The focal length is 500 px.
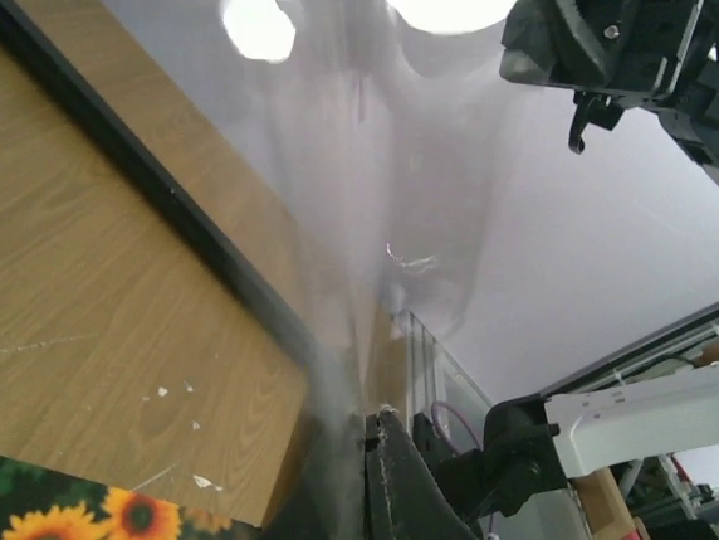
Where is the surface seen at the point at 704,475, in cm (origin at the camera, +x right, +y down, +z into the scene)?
(211.8, 125.7, 299.1)

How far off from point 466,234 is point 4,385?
0.576 meters

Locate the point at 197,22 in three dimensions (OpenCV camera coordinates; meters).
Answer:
(-0.190, -0.291, 0.574)

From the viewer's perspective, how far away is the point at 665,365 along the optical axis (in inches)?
30.40

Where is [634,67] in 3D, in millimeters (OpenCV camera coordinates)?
(148, -109, 261)

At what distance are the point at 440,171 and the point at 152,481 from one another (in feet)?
1.653

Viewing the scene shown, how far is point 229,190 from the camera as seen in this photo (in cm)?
53.4

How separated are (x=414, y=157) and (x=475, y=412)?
40.0 centimetres

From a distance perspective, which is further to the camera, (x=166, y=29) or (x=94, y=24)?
(x=166, y=29)

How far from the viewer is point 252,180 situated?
0.593m

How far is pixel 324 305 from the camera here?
56.7cm

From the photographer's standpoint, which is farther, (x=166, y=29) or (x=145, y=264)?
(x=166, y=29)

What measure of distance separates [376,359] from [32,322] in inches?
15.40

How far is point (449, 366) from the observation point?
777 millimetres

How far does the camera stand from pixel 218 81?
0.604 m

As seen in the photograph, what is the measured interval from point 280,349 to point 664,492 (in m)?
3.636

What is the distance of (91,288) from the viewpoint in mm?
319

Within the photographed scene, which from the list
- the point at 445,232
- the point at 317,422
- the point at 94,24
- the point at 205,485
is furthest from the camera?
the point at 445,232

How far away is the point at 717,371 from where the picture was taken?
428mm

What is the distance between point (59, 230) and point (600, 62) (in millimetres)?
341

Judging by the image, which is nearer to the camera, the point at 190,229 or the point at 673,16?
the point at 673,16

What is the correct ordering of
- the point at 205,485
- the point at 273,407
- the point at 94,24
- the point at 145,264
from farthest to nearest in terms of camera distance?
the point at 94,24 > the point at 273,407 > the point at 145,264 > the point at 205,485

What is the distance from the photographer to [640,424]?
420mm
